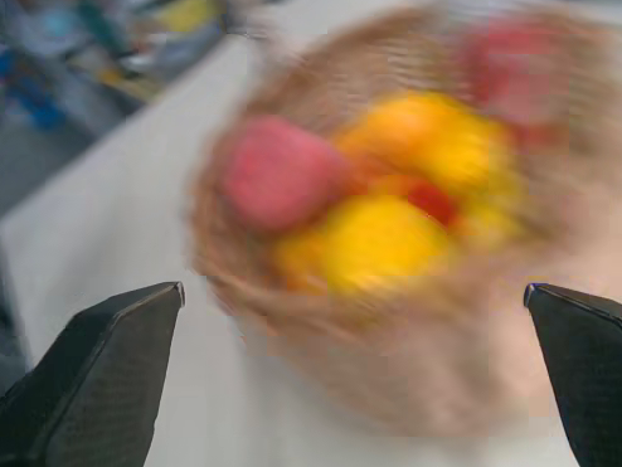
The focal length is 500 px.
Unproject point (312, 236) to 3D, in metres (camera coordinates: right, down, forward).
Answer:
(0.001, 0.001, 0.242)

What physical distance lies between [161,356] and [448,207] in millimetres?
167

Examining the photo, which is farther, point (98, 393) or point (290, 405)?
point (290, 405)

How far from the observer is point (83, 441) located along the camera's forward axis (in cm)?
6.1

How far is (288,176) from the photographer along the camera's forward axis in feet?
0.800

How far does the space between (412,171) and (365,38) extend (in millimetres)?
116

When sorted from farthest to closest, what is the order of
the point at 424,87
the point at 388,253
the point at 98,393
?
the point at 424,87 > the point at 388,253 > the point at 98,393

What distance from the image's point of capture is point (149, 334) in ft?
0.277

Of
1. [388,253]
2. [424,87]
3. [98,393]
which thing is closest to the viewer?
[98,393]

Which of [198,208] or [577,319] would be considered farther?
[198,208]

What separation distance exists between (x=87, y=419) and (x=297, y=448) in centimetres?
19.4

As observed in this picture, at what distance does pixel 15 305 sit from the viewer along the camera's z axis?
1.517 ft

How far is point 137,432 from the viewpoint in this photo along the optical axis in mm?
78

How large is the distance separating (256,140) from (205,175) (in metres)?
0.032

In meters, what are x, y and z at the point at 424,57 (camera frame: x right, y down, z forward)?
(0.073, -0.113, 0.321)

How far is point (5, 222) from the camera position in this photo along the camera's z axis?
0.625m

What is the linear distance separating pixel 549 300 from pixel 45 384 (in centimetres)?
8.5

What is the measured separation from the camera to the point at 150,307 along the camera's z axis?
3.37 inches

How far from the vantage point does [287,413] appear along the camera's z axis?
0.252 metres

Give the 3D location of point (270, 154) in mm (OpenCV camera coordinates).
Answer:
(-20, -39, 251)

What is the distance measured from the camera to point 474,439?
0.204 meters

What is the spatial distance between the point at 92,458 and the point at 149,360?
0.022 meters

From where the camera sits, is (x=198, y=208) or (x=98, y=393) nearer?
(x=98, y=393)
